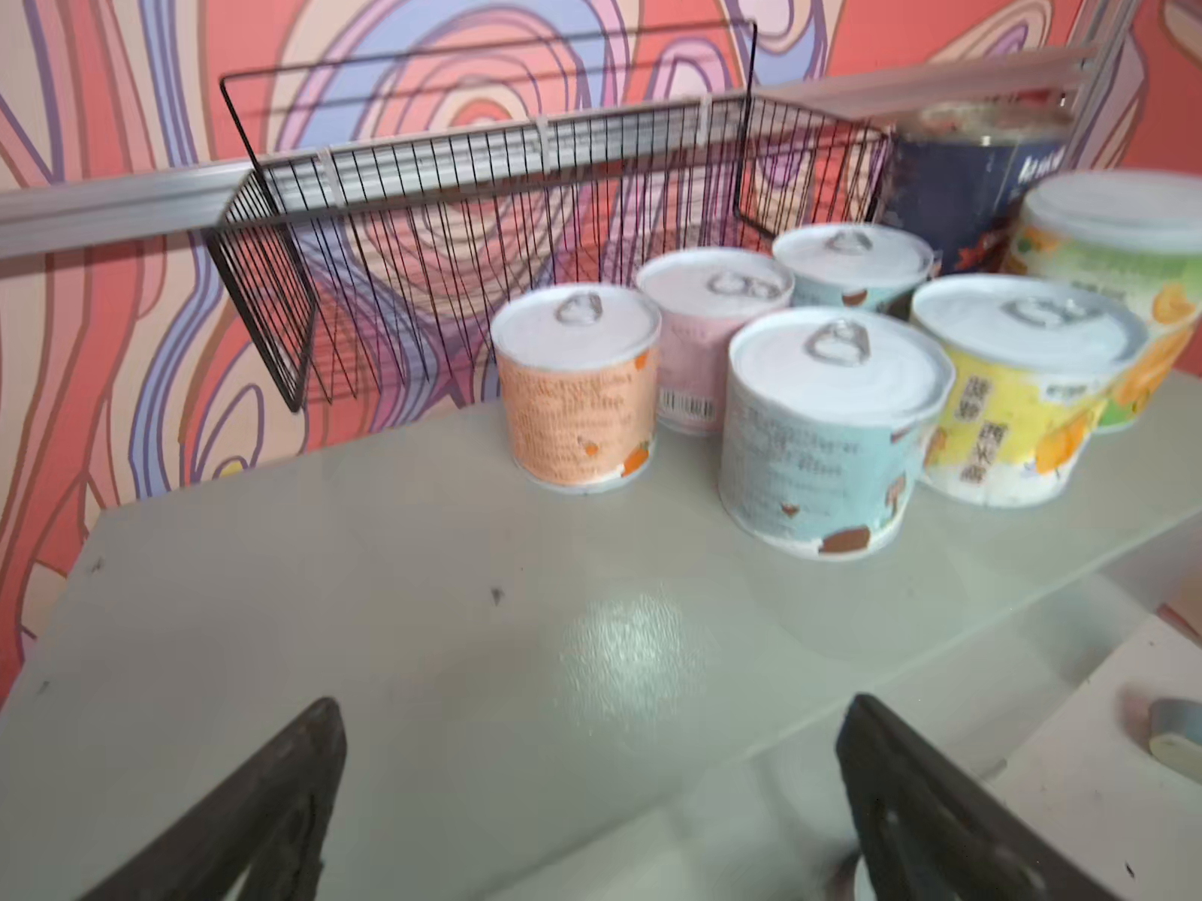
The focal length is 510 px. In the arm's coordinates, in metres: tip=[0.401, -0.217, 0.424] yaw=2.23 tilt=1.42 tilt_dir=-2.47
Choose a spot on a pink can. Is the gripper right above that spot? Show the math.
Pink can: pixel (712, 344)
Going straight down, the gripper lands at: (600, 866)
Error right in the picture ≈ 0.057 m
Error up in the picture ≈ 0.160 m
Picture right, in the arm's axes = (cos(yaw), sin(yaw)) = (cos(2.23), sin(2.23)) = (-0.612, 0.790)
Picture up, in the arm's axes = (-sin(yaw), cos(yaw)) = (-0.790, -0.612)
Move = error right × picture right + error up × picture up = 0.057 × (-0.612, 0.790) + 0.160 × (-0.790, -0.612) = (-0.161, -0.053) m
New position = tip + move = (0.401, -0.217) + (-0.161, -0.053) = (0.240, -0.270) m
Distance to move = √((-0.161)² + (-0.053)²) = 0.169 m
Lined up (within 0.02 m)? 0.169 ≥ 0.02, so no
